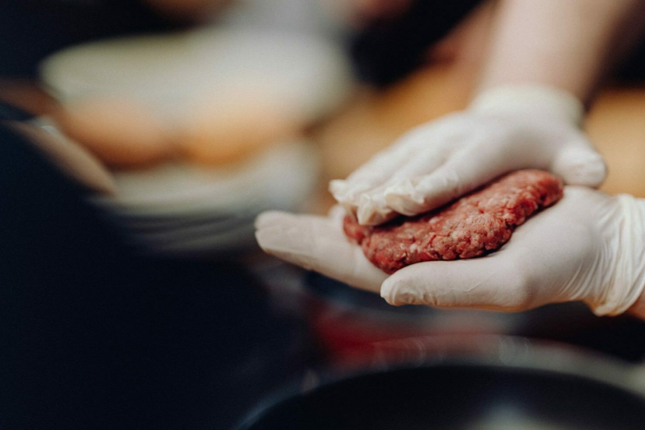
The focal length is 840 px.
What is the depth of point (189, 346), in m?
0.39
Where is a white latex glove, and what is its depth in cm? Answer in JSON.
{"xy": [509, 274], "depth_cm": 36.9}
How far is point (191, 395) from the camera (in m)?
0.39
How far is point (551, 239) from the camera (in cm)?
38.4
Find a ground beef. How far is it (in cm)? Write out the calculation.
Pixel: (459, 223)
Endpoints: (364, 254), (562, 188)
Size in the image = sqrt((562 - 364)^2 + (254 - 188)^2) = 209 px
True size: about 9.7 cm
Distance = focal length * true size / size in the image = 840 * 9.7 / 209 = 39.0 cm
